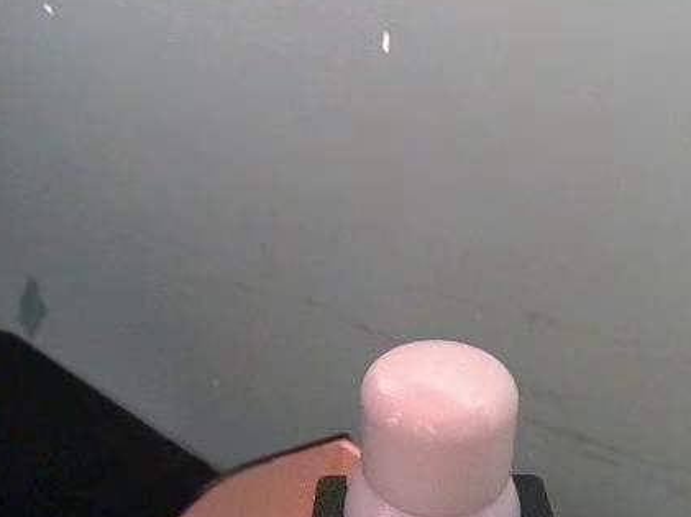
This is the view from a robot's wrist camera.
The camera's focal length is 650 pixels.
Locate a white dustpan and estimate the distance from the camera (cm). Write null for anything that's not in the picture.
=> null
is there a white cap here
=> Yes
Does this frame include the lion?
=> No
